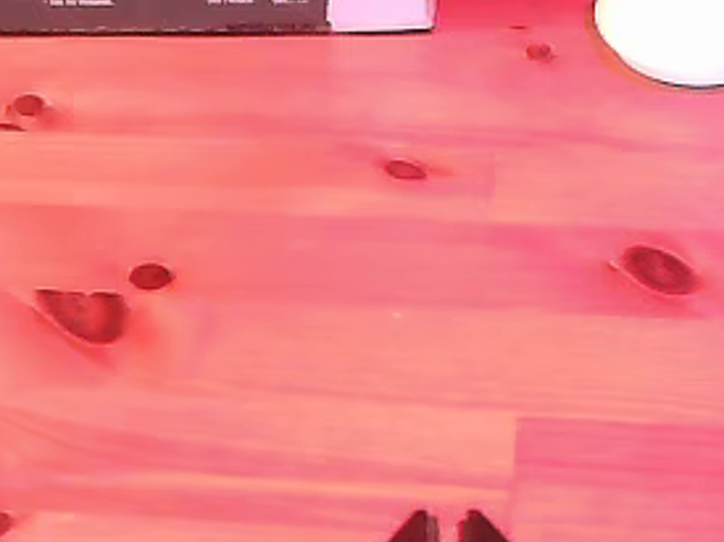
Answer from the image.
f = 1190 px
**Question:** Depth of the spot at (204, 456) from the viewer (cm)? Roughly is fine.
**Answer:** 36 cm

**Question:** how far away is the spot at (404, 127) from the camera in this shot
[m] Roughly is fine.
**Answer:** 0.48 m

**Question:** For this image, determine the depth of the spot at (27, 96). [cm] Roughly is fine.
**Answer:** 52 cm

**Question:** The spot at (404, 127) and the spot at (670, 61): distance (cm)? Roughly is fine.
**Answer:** 11 cm

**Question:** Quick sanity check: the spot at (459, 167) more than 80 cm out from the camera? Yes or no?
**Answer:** no

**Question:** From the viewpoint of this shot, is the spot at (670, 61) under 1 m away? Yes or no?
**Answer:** yes

